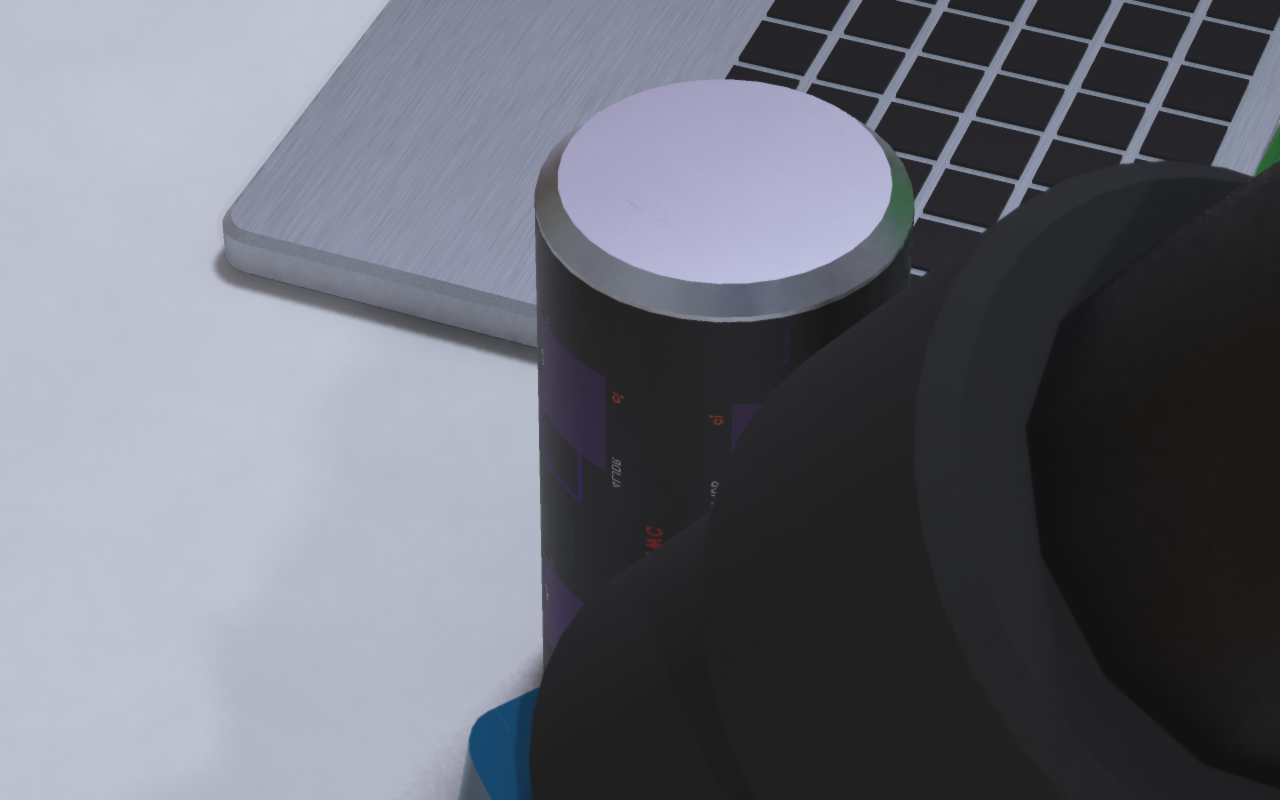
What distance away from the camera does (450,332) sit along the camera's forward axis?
81.8cm

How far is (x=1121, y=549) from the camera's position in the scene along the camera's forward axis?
0.331 m

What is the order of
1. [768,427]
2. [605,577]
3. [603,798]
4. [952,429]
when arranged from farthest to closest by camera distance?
[605,577] → [603,798] → [768,427] → [952,429]

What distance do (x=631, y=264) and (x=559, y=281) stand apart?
0.056 ft

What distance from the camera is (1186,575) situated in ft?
1.066

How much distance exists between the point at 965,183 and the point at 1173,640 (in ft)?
1.684

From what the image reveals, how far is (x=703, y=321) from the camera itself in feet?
2.094

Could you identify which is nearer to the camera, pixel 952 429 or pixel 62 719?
pixel 952 429

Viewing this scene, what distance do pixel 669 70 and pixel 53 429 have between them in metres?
0.171

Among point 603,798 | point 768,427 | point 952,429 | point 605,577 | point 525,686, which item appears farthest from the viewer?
point 525,686

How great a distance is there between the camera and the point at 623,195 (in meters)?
0.656

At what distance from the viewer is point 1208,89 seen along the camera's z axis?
0.864 m

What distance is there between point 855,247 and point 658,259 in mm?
34

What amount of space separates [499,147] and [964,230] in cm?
10.6

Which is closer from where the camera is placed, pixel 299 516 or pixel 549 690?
pixel 549 690

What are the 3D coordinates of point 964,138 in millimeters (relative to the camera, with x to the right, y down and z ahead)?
(72, -58, 850)

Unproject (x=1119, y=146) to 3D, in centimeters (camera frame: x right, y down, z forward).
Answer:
(10.7, -5.6, 84.8)

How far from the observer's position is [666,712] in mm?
393

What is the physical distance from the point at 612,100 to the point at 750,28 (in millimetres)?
42

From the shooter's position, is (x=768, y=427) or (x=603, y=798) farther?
(x=603, y=798)

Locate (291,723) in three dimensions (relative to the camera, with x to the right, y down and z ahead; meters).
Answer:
(-0.067, 0.062, 0.730)

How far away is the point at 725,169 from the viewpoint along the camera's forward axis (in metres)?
0.662

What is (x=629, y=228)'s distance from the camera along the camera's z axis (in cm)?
64.9
